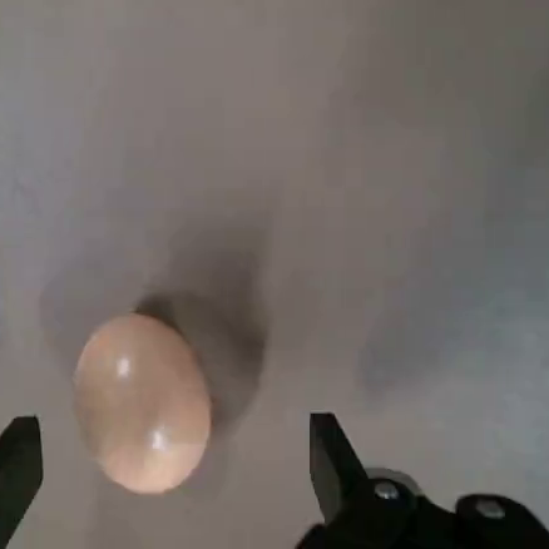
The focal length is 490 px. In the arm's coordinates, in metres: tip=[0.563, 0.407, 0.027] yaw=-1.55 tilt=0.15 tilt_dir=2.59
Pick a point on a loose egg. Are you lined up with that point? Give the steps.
Loose egg: pixel (142, 401)
Going straight down, the gripper lands at: (179, 420)
Offset right in the image ≈ -0.010 m
Offset up in the image ≈ 0.011 m
Image right, in the arm's axes = (cos(yaw), sin(yaw)) = (cos(-1.55), sin(-1.55)) = (0.021, -1.000)
Image up, in the arm's axes = (-sin(yaw), cos(yaw)) = (1.000, 0.021)
Move = offset right · image right + offset up · image up = -0.010 · (0.021, -1.000) + 0.011 · (1.000, 0.021) = (0.011, 0.010) m
New position = tip + move = (0.563, 0.407) + (0.011, 0.010) = (0.574, 0.417) m
Distance to move = √(0.011² + 0.010²) = 0.015 m
Lined up (within 0.02 m)? 0.015 < 0.02, so yes
